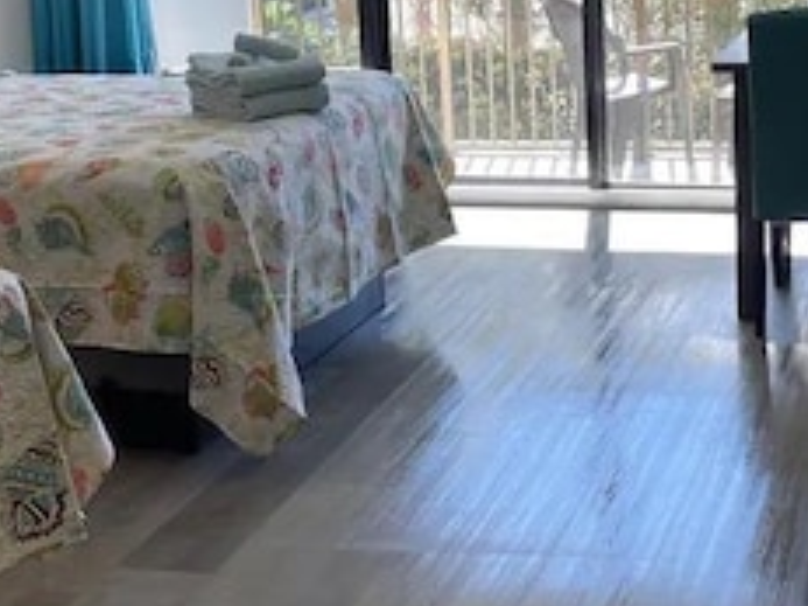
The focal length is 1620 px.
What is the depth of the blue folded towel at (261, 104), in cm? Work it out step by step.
Edge pixels: (191, 107), (329, 99)
Real size ≈ 36.3 cm
Apparent size = √((329 - 191)² + (107 - 99)²) = 138 px
Depth = focal length × real size / apparent size = 1620 × 36.3 / 138 = 426.1 cm
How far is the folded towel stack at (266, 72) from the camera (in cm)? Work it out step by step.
Edge pixels: (186, 86), (324, 65)
Real size ≈ 37.0 cm
Apparent size = √((324 - 186)² + (86 - 65)²) = 140 px
Depth = focal length × real size / apparent size = 1620 × 37.0 / 140 = 428.1 cm
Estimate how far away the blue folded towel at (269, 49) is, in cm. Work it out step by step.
Edge pixels: (232, 43), (305, 53)
Real size ≈ 19.9 cm
Apparent size = √((305 - 232)² + (53 - 43)²) = 74 px
Depth = focal length × real size / apparent size = 1620 × 19.9 / 74 = 435.6 cm
